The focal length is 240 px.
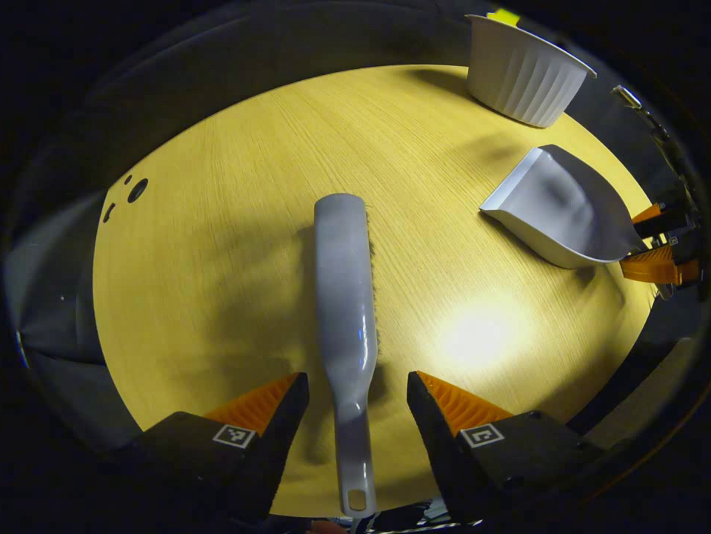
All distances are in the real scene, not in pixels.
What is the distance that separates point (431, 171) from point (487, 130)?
0.506 feet

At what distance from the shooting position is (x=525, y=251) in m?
0.178

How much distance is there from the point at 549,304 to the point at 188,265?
1.129 ft

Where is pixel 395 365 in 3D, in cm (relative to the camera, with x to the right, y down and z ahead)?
(2.9, 8.1, 15.8)

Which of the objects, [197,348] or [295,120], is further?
[295,120]

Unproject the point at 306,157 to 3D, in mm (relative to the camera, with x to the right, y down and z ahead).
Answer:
(-51, -129, 219)

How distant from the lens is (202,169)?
0.227 m

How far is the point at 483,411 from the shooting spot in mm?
78

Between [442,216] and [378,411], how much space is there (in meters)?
0.188

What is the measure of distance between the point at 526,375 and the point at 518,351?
0.093 feet

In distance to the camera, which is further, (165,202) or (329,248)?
(165,202)

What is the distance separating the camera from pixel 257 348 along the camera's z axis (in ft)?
0.541

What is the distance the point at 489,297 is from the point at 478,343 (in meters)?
0.043

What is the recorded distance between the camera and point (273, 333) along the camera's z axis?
0.552 ft

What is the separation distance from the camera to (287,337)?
0.167m

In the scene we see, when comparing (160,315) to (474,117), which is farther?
(474,117)

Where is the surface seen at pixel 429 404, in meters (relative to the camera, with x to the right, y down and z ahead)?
(0.036, 0.076, 0.093)

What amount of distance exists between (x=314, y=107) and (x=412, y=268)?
0.273 metres

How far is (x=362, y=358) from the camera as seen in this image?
0.121 meters

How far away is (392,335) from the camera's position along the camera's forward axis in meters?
0.164

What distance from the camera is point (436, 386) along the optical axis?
11.1cm
